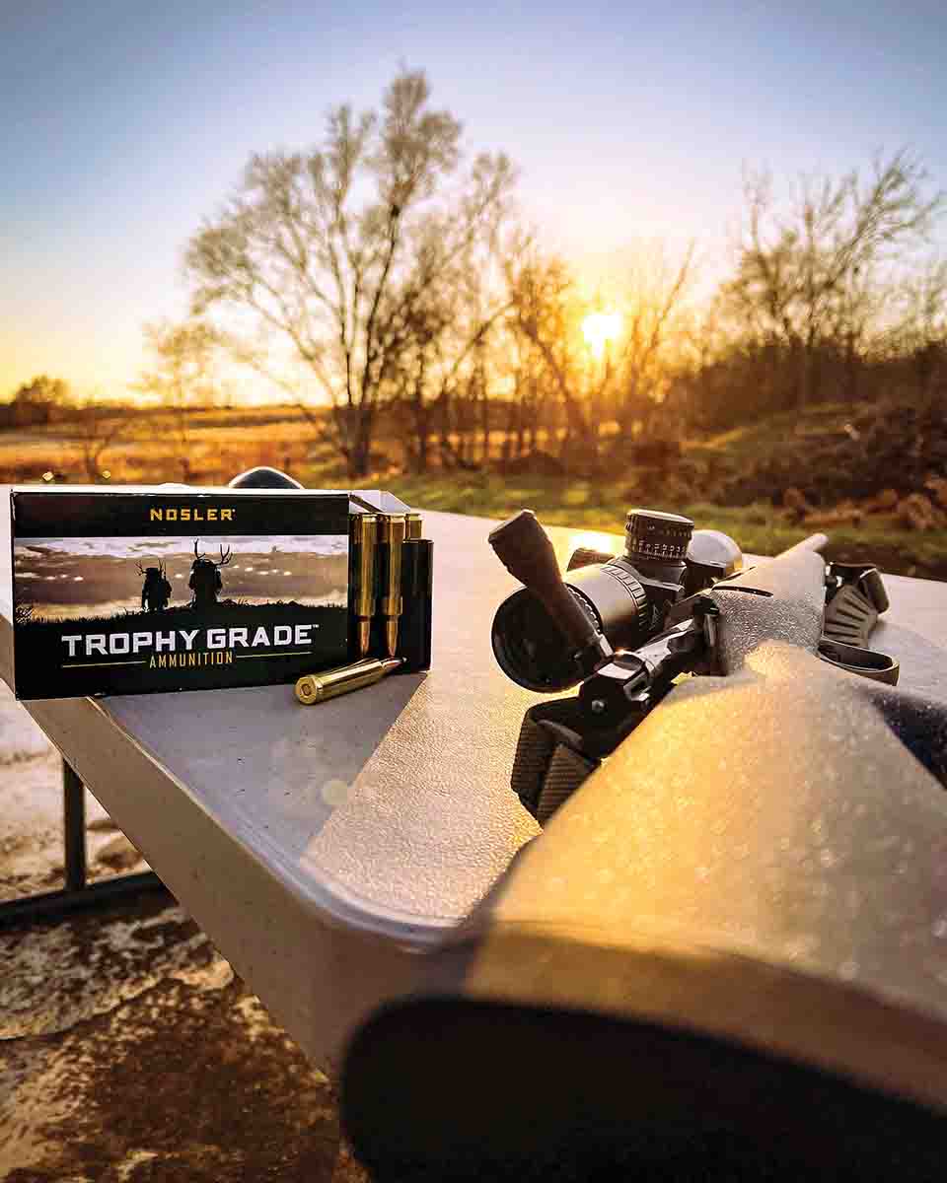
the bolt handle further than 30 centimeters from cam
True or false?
true
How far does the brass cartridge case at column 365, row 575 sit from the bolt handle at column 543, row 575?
19.7 centimeters
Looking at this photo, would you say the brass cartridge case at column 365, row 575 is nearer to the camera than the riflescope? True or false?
false
